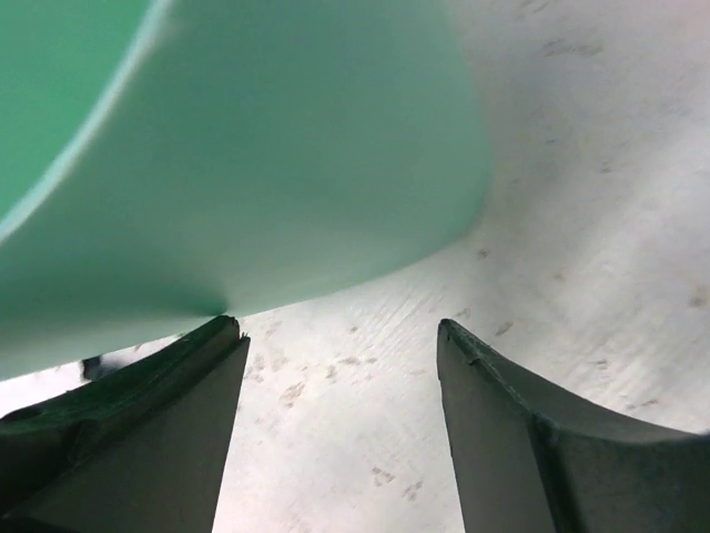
Checking: how far is the spot at (277, 435) from my camera right now?
Answer:
33.2 centimeters
The spot at (661, 222) or the spot at (392, 484): which one is farther away from the camera?
Answer:
the spot at (392, 484)
Estimate how far from the lens the spot at (392, 492) is.
Answer:
30.1 centimeters
Could you check which is nearer to the camera, the spot at (385, 470) or the spot at (203, 405)?
Answer:
the spot at (203, 405)
